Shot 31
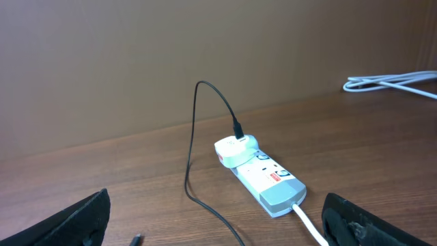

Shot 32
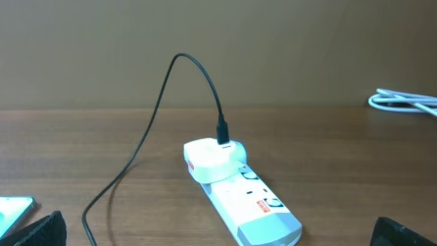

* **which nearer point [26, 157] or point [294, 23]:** Point [26, 157].
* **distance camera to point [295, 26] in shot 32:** 0.581 m.
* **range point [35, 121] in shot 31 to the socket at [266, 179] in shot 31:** 0.714 m.
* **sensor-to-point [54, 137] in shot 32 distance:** 0.537 m.
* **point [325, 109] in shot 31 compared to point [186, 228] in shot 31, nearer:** Point [186, 228] in shot 31.
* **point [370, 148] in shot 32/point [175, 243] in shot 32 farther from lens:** Point [370, 148] in shot 32.
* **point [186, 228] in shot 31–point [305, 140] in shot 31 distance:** 0.283 m.
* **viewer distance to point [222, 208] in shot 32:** 0.355 m.
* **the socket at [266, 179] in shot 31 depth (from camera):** 0.333 m.
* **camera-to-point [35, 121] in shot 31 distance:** 0.667 m.
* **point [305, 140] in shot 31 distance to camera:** 0.447 m.
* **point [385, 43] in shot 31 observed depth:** 0.559 m.
